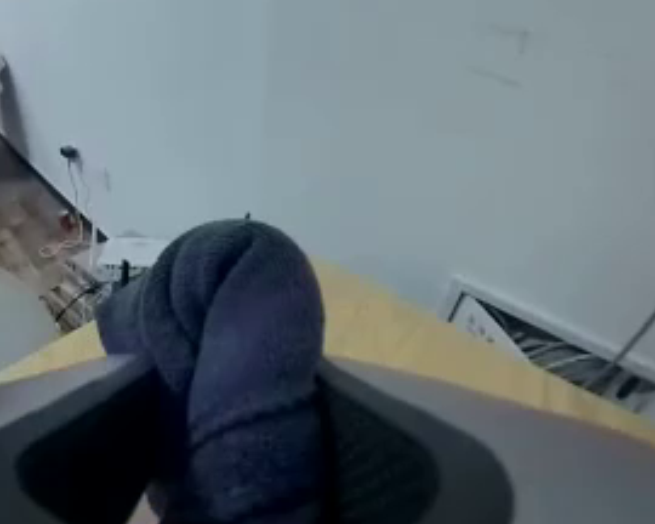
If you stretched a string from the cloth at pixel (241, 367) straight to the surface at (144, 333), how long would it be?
approximately 3.3 centimeters
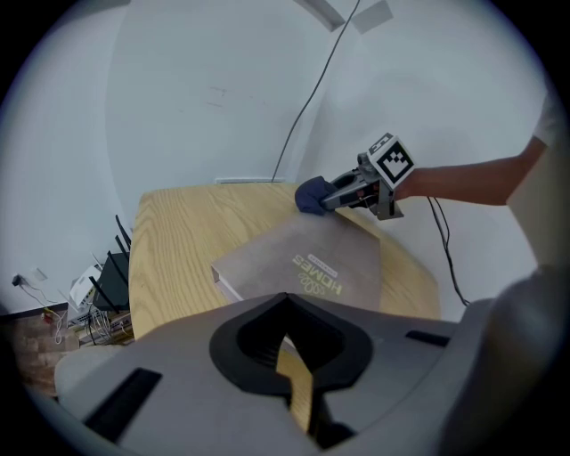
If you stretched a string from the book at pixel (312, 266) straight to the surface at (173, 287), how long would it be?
approximately 16.2 centimeters
